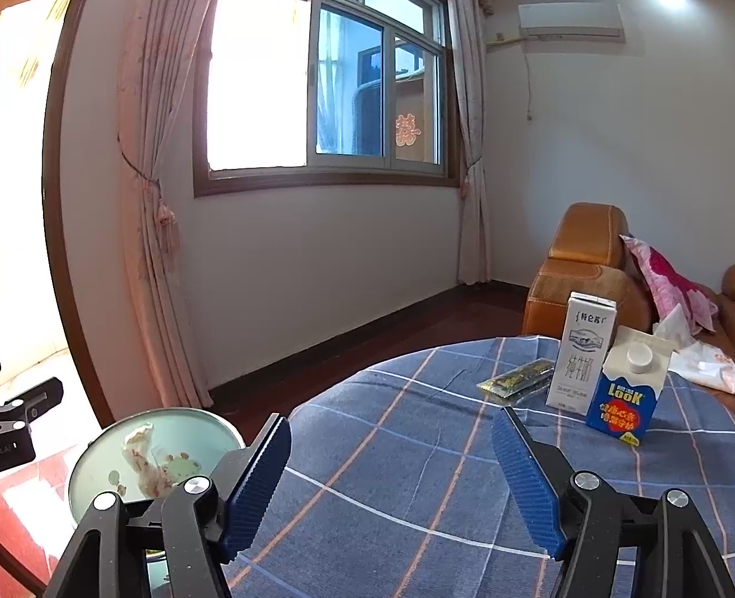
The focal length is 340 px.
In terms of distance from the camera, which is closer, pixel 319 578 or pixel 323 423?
pixel 319 578

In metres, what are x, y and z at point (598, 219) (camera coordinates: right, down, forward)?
(0.983, -0.367, 1.213)

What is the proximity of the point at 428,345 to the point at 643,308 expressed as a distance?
1.182m

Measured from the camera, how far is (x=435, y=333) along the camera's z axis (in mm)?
2057

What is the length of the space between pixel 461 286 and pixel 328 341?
1308mm

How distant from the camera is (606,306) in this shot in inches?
11.36

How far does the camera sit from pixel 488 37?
207.5 centimetres

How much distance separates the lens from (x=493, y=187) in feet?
7.974

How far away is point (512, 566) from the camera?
6.55 inches

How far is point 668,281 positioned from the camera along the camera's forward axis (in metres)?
0.951

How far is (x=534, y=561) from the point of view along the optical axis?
6.58 inches

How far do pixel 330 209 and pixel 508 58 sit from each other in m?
2.010

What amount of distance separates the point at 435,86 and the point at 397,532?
101.50 inches

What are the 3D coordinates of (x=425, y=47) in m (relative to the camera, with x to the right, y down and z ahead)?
(0.365, -1.753, 1.900)

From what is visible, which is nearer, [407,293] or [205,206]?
[205,206]

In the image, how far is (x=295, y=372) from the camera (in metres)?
1.598

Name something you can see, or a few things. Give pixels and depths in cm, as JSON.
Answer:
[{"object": "table", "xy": [393, 519], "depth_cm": 22.0}, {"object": "bowl", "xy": [112, 457], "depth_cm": 30.1}, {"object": "blue carton", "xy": [630, 389], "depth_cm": 26.1}]

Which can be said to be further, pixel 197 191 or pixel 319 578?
pixel 197 191
